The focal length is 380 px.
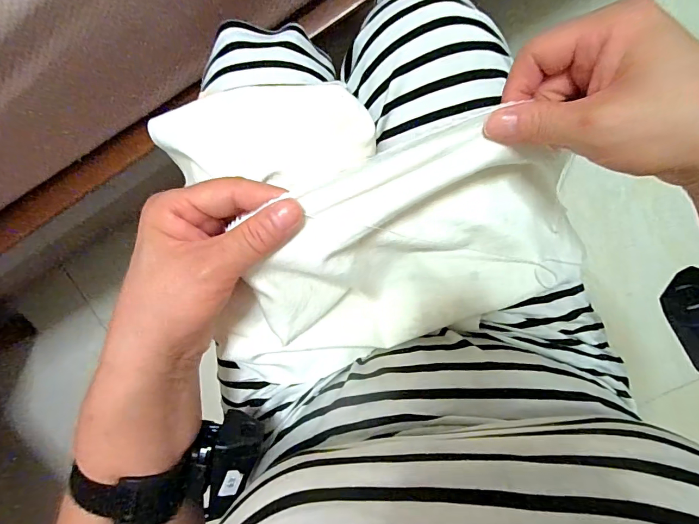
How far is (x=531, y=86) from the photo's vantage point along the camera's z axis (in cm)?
20.9

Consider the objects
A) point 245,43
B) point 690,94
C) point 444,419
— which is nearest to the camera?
point 690,94

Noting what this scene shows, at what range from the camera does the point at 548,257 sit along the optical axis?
27.2 centimetres

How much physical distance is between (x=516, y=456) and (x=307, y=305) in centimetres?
14.6

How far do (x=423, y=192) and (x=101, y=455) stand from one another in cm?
23.4

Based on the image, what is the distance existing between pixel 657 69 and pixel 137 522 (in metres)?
0.359

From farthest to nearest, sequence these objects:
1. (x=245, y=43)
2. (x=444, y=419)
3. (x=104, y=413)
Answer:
(x=245, y=43) → (x=444, y=419) → (x=104, y=413)

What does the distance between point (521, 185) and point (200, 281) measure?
0.220m

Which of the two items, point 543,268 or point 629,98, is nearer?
point 629,98

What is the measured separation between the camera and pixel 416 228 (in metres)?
0.257

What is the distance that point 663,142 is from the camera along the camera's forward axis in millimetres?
174

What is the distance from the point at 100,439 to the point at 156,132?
201mm

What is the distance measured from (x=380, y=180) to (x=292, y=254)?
0.066m

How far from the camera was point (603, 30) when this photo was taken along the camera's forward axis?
0.582 feet

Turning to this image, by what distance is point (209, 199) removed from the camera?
205 mm

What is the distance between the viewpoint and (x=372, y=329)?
0.961 ft

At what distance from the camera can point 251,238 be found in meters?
0.199

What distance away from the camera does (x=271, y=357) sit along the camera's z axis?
27.4 cm

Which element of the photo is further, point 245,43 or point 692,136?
point 245,43

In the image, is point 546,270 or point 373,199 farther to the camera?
point 546,270

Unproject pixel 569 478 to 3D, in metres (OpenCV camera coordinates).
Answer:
(0.089, 0.088, 0.155)

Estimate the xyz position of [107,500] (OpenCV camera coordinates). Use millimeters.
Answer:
(-136, 134, 215)

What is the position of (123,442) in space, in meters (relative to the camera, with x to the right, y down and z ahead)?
(-0.125, 0.099, 0.211)
